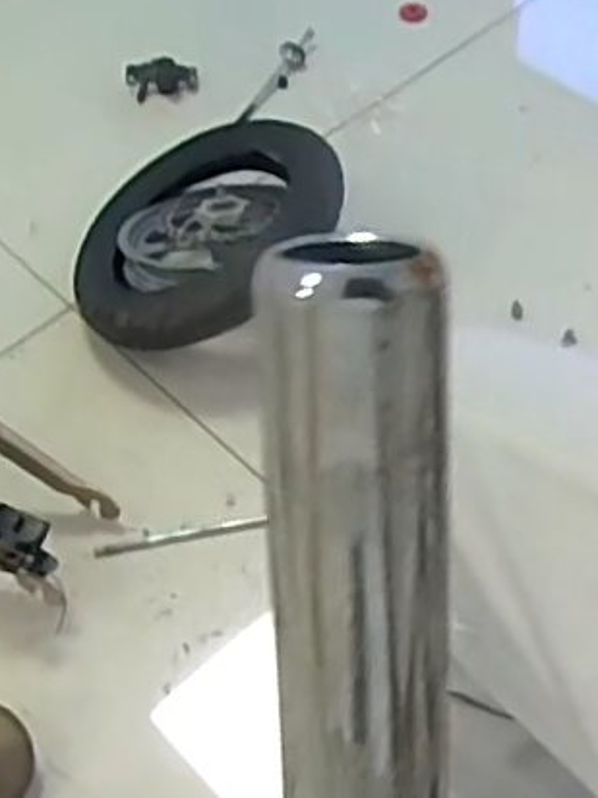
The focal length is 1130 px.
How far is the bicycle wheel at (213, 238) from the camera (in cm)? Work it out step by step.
Edge pixels: (303, 125), (101, 337)
True size ≈ 28.9 cm
Size in pixels = √((303 - 101)² + (337 - 125)²) = 293 px
Distance = focal length × true size / size in pixels = 1130 × 28.9 / 293 = 111.5 cm
